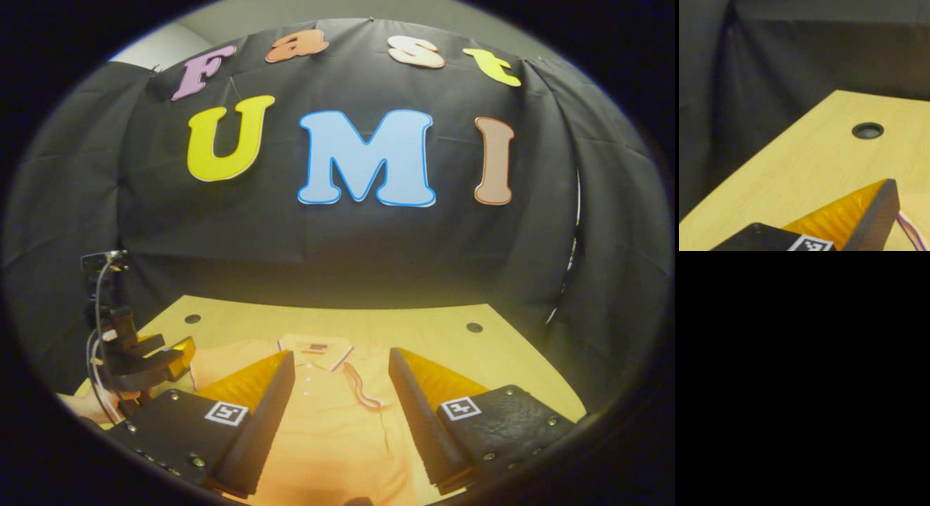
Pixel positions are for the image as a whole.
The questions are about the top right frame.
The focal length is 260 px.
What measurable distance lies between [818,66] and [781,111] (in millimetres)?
251

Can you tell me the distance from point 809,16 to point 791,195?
0.471m

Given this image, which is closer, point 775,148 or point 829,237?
point 829,237

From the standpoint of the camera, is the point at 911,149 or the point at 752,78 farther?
the point at 752,78

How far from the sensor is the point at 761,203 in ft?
1.088

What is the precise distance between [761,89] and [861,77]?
1.266ft

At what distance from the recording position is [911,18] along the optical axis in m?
0.430

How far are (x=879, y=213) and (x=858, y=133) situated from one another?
12.64 inches

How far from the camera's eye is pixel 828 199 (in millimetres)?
321

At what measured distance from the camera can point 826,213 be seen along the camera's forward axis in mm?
127

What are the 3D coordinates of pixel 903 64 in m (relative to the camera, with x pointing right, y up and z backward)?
(0.206, 0.146, -0.491)

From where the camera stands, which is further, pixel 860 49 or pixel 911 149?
pixel 860 49

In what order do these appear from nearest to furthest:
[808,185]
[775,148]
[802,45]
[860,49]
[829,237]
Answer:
[829,237], [808,185], [775,148], [860,49], [802,45]

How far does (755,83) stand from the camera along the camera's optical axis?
33.31 inches

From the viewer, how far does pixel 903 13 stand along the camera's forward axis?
0.437 meters

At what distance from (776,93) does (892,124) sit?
0.451 m

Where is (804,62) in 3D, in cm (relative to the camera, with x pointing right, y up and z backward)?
(-0.4, 18.0, -66.6)

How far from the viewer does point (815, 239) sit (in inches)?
3.85

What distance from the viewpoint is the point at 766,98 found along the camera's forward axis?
849 mm

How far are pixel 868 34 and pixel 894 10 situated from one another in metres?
0.084

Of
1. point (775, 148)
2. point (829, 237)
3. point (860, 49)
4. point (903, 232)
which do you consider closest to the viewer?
point (829, 237)

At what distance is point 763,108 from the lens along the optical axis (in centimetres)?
88.3

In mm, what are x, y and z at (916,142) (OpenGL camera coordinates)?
(176, -34, -382)
